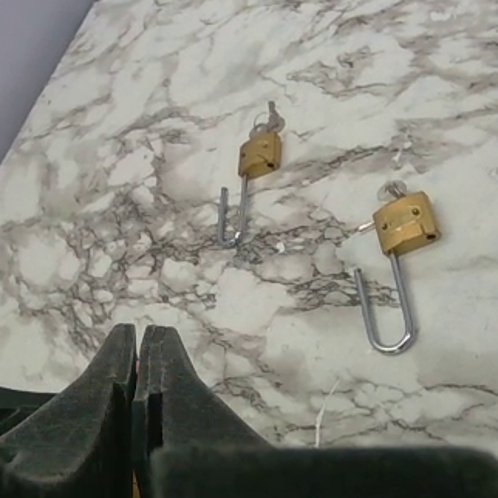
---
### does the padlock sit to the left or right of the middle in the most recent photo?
right

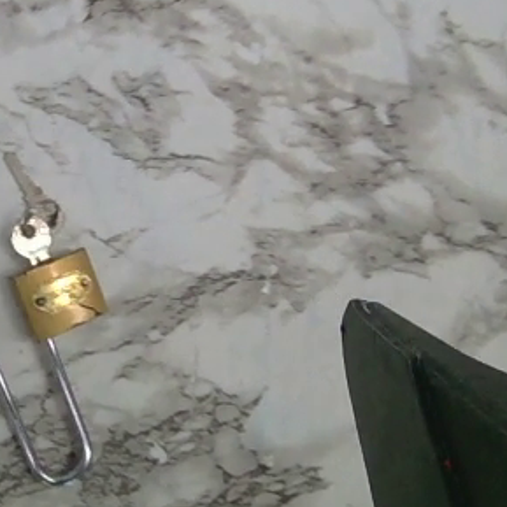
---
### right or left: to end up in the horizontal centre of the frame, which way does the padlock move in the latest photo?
right

